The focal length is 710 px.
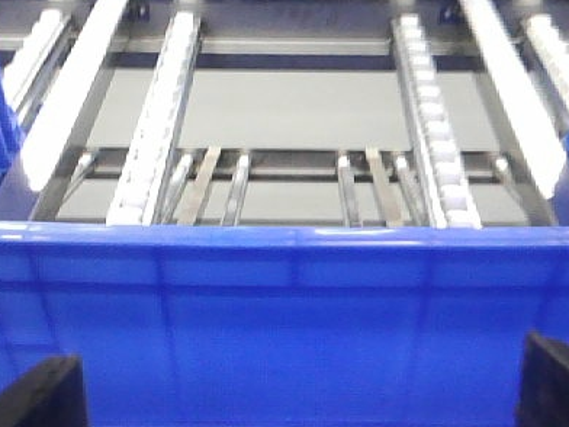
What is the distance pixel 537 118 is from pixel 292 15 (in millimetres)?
404

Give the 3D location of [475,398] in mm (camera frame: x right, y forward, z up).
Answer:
(116, 436, -112)

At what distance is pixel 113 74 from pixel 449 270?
0.622 meters

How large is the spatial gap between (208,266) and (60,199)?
1.127ft

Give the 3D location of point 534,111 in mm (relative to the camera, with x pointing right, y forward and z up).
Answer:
(261, 745, 107)

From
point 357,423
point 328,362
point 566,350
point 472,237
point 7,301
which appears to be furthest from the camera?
point 357,423

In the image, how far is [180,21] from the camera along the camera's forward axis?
0.973m

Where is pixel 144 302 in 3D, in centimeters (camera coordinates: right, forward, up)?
(-7.5, 38.5, -4.8)

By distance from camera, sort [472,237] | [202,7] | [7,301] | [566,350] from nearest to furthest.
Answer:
[566,350]
[472,237]
[7,301]
[202,7]

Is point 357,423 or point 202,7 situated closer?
point 357,423

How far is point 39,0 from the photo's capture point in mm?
974

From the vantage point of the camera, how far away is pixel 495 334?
1.308 feet

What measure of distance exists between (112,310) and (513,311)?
0.217 metres

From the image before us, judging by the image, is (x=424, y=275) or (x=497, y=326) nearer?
(x=424, y=275)

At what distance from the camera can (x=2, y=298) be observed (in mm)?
386

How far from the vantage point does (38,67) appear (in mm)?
864

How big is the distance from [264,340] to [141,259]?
0.286ft

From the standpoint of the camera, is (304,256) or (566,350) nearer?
(566,350)

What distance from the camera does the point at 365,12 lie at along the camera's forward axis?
99.5 cm

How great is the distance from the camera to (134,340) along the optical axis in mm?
405

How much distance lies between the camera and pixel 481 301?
38.2 centimetres

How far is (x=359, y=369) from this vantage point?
419 mm

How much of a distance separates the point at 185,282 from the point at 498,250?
0.529 ft
